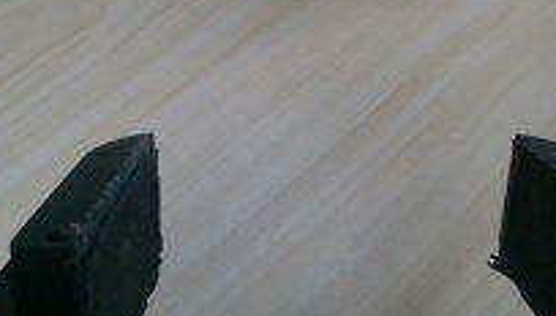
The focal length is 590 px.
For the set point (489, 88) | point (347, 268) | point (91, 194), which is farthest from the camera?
point (489, 88)

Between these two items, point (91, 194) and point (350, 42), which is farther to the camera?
point (350, 42)

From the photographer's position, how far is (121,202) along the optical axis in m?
0.082

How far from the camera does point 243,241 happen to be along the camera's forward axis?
15.6cm

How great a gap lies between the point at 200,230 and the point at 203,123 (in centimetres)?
3.4

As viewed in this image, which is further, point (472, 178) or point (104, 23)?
point (104, 23)

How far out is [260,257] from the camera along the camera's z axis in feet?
0.504

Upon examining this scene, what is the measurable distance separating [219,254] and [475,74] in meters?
0.096

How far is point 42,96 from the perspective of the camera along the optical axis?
17.9 centimetres

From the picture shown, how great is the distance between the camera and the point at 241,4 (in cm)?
19.7

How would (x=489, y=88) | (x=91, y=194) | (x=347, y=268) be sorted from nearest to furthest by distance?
(x=91, y=194), (x=347, y=268), (x=489, y=88)

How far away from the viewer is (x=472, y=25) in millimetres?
192

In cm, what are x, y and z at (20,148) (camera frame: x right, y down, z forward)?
(-7.5, -0.3, 17.0)

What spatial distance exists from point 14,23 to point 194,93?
69 millimetres

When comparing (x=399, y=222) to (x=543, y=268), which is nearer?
(x=543, y=268)

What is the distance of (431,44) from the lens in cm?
18.8

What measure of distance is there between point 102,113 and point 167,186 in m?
0.033

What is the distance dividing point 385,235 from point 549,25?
0.312 feet

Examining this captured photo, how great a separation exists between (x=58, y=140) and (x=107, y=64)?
3.0 centimetres

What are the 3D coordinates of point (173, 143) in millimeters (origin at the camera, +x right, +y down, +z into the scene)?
(-30, -4, 171)

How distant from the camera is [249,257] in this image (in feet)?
0.504

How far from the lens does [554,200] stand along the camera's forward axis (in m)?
0.087

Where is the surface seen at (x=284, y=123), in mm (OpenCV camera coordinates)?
(2, -10, 174)
